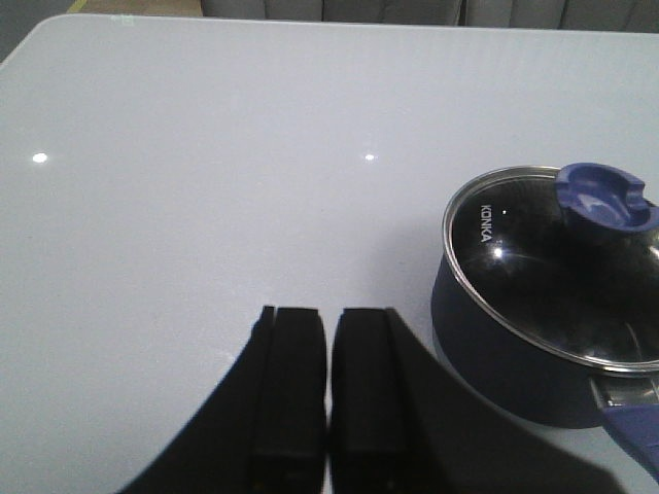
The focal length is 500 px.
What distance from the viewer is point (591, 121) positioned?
61.6 cm

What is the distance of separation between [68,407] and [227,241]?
175 mm

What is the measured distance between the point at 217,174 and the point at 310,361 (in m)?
0.44

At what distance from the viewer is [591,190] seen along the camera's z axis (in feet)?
1.03

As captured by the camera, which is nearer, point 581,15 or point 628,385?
point 628,385

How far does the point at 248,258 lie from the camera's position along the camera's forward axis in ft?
1.44

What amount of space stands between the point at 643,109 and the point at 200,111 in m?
0.55

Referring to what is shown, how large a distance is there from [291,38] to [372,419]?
0.73 metres

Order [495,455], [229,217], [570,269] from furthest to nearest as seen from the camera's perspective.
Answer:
[229,217] → [570,269] → [495,455]

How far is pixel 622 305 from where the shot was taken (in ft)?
1.09

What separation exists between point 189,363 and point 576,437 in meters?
0.27

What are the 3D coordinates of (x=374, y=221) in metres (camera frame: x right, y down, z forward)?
(0.042, -0.002, 0.479)

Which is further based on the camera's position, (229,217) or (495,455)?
(229,217)

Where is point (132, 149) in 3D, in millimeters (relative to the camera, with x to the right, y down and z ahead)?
(-211, -79, 539)

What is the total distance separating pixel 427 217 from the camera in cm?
48.5

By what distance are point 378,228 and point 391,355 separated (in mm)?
375

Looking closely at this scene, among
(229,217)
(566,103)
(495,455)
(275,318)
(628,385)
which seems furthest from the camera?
(566,103)

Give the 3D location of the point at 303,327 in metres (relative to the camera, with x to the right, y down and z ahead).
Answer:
(-0.006, 0.022, 0.106)

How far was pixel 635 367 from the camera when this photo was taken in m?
0.27

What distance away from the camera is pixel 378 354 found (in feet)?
0.33

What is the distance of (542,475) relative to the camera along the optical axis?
66 millimetres

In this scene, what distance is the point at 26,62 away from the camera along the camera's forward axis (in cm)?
65.9

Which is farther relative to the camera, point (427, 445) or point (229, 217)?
point (229, 217)
